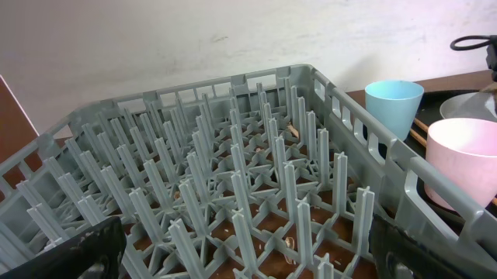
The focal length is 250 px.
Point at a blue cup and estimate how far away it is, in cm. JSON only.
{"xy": [394, 105], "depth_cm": 35.6}
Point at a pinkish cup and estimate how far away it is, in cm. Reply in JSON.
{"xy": [462, 163], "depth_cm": 23.9}
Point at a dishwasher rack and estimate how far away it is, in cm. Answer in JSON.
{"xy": [234, 178], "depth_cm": 24.5}
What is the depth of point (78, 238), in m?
0.074
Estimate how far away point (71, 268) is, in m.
0.068
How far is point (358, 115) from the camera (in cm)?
30.9
